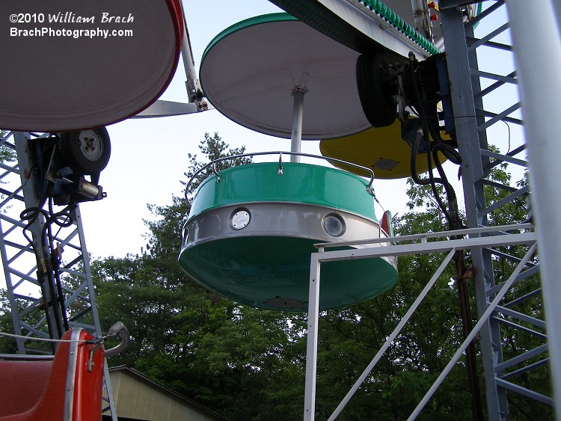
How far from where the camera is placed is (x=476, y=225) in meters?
5.73

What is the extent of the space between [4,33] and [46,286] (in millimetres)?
4074

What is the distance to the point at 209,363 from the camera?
23.2m

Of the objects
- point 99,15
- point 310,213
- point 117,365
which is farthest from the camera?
point 117,365

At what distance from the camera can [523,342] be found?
1438 cm

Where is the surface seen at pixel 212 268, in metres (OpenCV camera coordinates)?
(-0.79, 0.67, 7.22)

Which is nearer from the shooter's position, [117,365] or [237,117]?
[237,117]

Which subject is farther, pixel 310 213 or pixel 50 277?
pixel 50 277

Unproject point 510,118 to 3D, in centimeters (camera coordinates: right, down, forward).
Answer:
(213, -85, 583)

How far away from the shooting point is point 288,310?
8.23 m

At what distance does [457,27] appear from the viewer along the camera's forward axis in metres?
5.80

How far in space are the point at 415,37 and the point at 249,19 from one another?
1.82 meters

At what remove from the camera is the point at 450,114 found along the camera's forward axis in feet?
19.2

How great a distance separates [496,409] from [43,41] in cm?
488

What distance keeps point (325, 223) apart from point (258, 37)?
97.0 inches

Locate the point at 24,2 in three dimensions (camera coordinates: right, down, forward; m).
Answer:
(-1.99, -1.62, 4.89)

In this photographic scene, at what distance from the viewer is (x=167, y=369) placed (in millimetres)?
26125

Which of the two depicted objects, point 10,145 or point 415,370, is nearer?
point 10,145

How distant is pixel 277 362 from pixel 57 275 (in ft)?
48.9

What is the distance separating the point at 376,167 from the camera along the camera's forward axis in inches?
393

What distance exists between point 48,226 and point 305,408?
525cm

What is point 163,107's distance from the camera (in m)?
10.3

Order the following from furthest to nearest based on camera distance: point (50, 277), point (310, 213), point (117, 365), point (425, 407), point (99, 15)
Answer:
point (117, 365) > point (425, 407) > point (50, 277) > point (310, 213) > point (99, 15)
